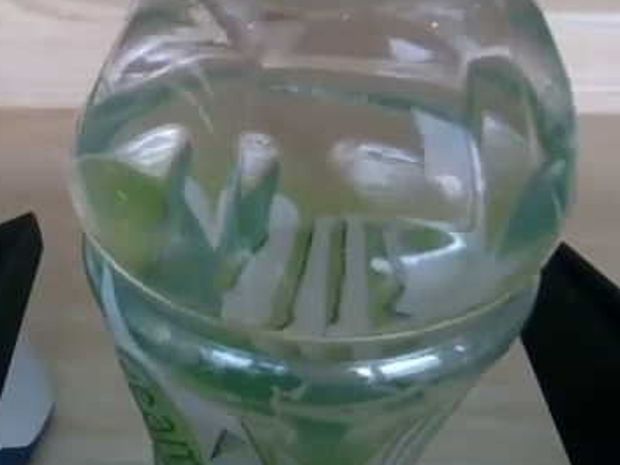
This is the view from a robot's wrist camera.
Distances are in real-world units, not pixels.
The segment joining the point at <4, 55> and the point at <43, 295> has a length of 0.230m.
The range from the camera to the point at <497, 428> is 0.250m.
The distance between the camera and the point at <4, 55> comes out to 0.411m.
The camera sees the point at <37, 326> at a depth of 0.268m.
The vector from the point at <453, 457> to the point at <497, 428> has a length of 0.025m.
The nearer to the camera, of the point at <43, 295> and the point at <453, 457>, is the point at <453, 457>.
